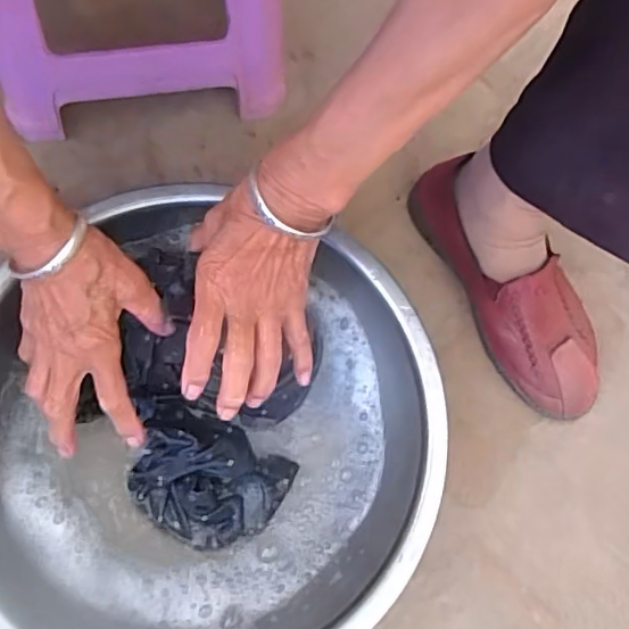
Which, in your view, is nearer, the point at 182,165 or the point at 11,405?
the point at 11,405

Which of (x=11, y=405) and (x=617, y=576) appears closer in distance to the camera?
(x=11, y=405)

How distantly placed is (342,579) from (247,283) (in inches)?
8.62

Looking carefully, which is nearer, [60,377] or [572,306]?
[60,377]

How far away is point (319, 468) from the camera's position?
20.34 inches

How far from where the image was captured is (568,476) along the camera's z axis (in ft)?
1.867

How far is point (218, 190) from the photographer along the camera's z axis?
1.607 ft

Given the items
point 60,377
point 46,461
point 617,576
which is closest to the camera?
point 60,377

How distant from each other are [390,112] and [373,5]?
0.423 m

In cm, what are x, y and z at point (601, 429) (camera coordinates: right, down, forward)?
(24.9, 9.9, 58.3)

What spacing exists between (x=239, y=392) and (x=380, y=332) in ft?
0.478

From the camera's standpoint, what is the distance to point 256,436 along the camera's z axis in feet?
1.704

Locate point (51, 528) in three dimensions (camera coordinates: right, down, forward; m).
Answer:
(-0.192, 0.156, 0.461)

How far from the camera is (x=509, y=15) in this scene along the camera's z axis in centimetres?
28.8

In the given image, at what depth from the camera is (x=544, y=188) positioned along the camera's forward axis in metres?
0.474

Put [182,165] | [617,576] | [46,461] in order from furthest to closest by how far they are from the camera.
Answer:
1. [182,165]
2. [617,576]
3. [46,461]

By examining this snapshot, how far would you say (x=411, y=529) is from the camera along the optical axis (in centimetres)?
42.7

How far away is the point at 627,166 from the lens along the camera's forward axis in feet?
1.376

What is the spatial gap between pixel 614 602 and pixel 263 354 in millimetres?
359

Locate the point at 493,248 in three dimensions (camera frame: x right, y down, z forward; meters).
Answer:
(0.144, -0.054, 0.529)

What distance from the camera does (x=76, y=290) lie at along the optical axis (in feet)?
1.304

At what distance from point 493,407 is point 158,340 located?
11.83 inches

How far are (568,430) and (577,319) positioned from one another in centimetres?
9.8
